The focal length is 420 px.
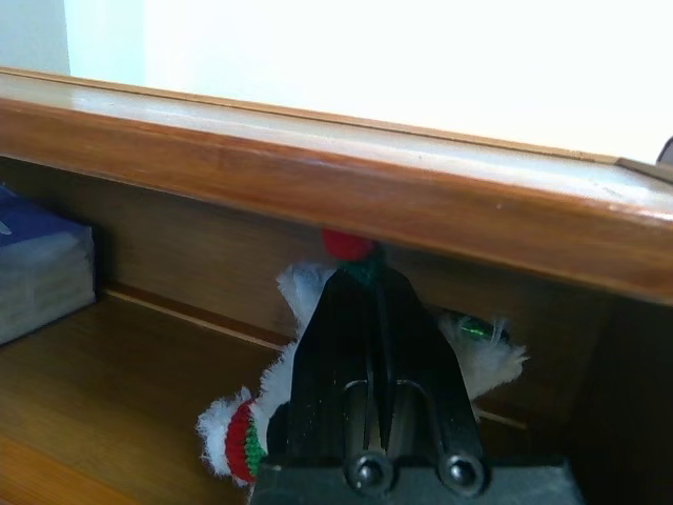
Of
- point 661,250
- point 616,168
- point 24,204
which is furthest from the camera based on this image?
point 24,204

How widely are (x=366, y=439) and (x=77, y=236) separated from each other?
29.4 centimetres

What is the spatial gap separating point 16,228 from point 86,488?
0.569ft

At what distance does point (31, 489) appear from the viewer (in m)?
0.17

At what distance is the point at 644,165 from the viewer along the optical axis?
0.460 ft

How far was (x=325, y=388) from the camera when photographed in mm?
65

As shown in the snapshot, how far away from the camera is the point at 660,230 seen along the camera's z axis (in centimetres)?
4.8

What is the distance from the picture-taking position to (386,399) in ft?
0.22

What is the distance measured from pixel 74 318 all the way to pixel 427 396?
1.001ft

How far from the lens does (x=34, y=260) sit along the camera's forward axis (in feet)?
0.86

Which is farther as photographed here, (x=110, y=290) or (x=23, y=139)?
(x=110, y=290)

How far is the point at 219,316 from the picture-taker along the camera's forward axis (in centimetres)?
30.6

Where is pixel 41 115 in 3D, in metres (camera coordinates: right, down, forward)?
(-0.055, -0.026, 0.079)

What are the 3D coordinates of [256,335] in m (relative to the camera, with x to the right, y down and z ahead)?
(-0.052, 0.058, 0.290)

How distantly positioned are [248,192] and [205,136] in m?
0.01

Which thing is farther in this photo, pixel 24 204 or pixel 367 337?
pixel 24 204

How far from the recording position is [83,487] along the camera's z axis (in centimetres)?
17.7

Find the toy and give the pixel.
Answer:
(243,438)
